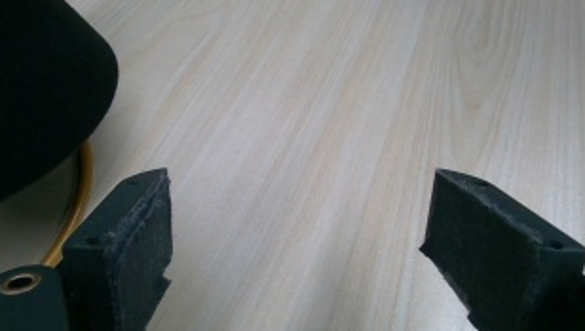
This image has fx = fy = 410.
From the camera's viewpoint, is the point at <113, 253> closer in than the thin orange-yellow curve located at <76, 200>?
Yes
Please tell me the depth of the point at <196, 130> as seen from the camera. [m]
Roughly 0.210 m
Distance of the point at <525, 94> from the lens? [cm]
Roughly 22.7 cm
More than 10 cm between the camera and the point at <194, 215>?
Yes
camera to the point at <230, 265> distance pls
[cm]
Roughly 16.6 cm
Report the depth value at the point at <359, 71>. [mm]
Roughly 238 mm
